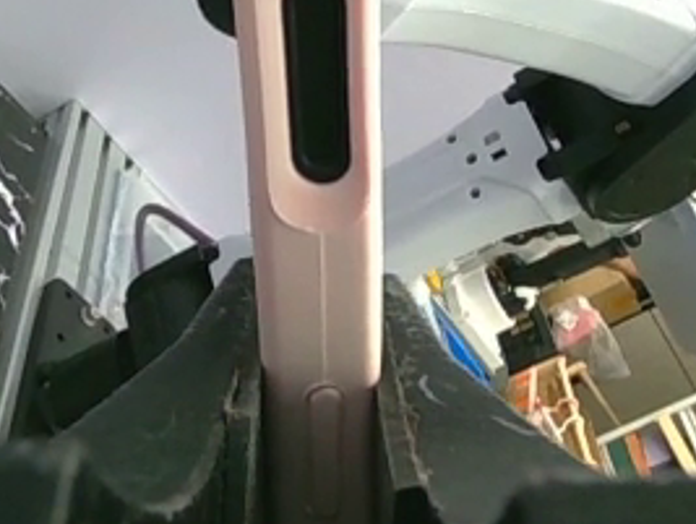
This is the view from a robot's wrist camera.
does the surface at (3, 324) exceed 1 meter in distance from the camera no
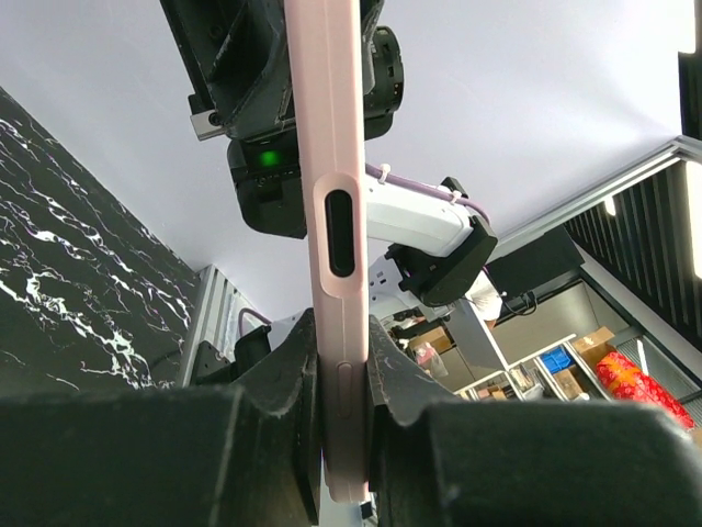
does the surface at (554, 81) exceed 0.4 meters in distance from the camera yes
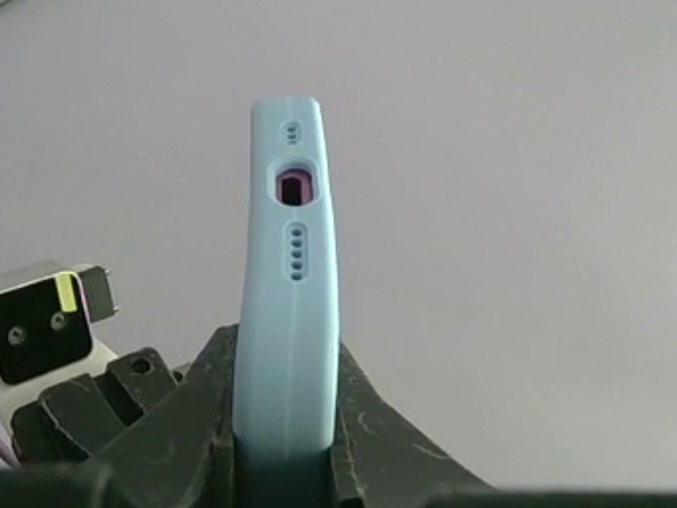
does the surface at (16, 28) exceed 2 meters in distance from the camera no
